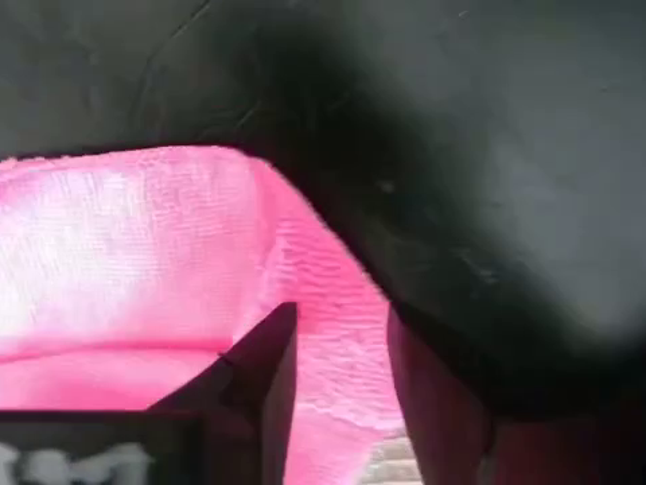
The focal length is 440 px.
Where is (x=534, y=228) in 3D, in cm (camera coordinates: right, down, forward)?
(6.4, -0.4, 13.6)

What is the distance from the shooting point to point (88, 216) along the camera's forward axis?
12.5cm

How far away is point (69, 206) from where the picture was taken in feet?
0.41

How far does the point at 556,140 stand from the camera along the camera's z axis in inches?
4.93

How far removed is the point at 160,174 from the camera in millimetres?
123

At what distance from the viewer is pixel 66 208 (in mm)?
125

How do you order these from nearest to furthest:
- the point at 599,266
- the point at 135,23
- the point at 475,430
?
the point at 475,430 → the point at 135,23 → the point at 599,266

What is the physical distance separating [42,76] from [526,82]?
0.13 meters

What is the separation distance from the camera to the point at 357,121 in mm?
119

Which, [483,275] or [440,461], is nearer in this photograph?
[440,461]

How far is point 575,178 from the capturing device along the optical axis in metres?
0.13

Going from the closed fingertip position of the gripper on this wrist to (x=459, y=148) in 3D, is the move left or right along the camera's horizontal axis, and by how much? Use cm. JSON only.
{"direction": "right", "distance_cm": 3.3}

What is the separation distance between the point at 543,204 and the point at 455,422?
0.09 metres

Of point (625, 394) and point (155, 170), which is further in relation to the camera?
point (625, 394)

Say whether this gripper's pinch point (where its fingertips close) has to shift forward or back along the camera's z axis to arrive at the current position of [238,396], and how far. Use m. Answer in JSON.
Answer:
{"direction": "back", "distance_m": 0.050}

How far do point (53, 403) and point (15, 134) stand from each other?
0.09m

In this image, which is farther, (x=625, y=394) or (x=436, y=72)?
(x=625, y=394)

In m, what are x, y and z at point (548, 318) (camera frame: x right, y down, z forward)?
(0.075, 0.025, 0.148)

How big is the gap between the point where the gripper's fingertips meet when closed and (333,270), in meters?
0.03

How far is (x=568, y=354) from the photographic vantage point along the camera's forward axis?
155mm

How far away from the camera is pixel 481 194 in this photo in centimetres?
13.0

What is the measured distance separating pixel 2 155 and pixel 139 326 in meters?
0.06

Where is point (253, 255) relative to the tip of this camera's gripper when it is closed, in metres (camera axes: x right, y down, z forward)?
(-0.026, -0.015, 0.023)

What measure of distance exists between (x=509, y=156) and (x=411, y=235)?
0.04 meters

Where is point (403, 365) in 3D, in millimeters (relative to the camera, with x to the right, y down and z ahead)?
(16, 26, 91)

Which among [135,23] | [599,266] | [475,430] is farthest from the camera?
[599,266]

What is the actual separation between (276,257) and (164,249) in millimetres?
34
